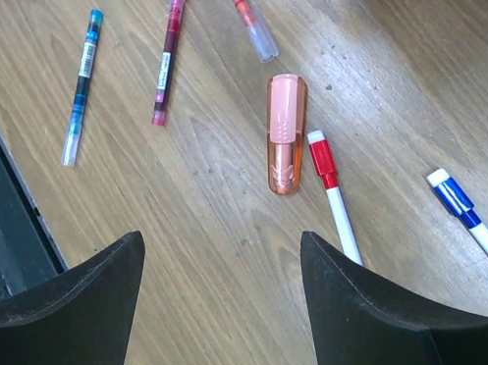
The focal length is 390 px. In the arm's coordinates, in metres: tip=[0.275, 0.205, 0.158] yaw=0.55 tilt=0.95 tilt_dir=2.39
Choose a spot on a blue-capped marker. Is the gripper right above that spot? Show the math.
Blue-capped marker: pixel (73, 134)
Spot straight below the gripper: (296, 221)
Offset right in the image ≈ -0.201 m
Offset up in the image ≈ 0.079 m
Image right, in the arm's axes = (cos(yaw), sin(yaw)) = (cos(0.55), sin(0.55)) = (0.853, 0.523)
Image up, in the arm's axes = (-sin(yaw), cos(yaw)) = (-0.523, 0.853)
Move = offset right × image right + offset up × image up = -0.201 × (0.853, 0.523) + 0.079 × (-0.523, 0.853) = (-0.213, -0.038) m
New position = tip + move = (0.275, 0.205) + (-0.213, -0.038) = (0.062, 0.167) m
Distance to move = √((-0.213)² + (-0.038)²) = 0.216 m
Lined up (within 0.02 m)? 0.216 ≥ 0.02, so no
